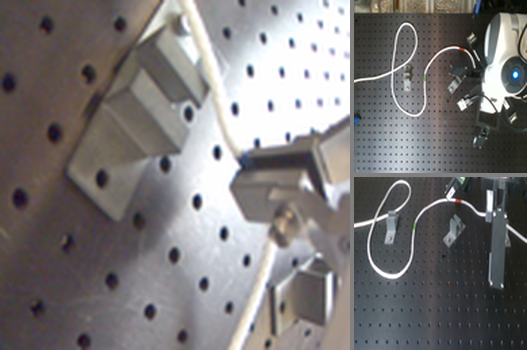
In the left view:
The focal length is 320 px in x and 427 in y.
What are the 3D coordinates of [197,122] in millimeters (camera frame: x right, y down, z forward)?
(12, -21, 165)

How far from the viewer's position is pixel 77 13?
0.415 ft

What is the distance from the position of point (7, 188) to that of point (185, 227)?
87 millimetres

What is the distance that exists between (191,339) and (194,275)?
2.7 centimetres

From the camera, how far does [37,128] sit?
11.8 cm

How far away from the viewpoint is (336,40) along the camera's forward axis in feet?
0.874

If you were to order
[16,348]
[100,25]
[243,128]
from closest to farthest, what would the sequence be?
[16,348]
[100,25]
[243,128]

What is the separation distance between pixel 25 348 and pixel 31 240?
35mm

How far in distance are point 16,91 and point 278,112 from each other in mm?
163

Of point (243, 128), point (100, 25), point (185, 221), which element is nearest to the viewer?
point (100, 25)

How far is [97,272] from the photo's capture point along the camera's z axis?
133mm

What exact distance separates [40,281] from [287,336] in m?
0.182

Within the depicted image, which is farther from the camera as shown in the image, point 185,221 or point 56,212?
point 185,221

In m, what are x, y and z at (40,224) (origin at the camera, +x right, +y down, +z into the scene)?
(-0.054, 0.015, 0.119)

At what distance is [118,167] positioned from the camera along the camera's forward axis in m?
0.136

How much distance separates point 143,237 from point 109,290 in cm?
2.5

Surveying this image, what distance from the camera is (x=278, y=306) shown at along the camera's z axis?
20.2 cm

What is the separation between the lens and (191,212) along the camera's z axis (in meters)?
0.163

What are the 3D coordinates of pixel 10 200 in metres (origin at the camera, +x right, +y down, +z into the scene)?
(-0.063, 0.007, 0.111)

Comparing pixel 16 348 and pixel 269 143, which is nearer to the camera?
pixel 16 348

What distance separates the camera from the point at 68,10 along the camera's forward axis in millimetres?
124

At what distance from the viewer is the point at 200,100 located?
0.431 ft
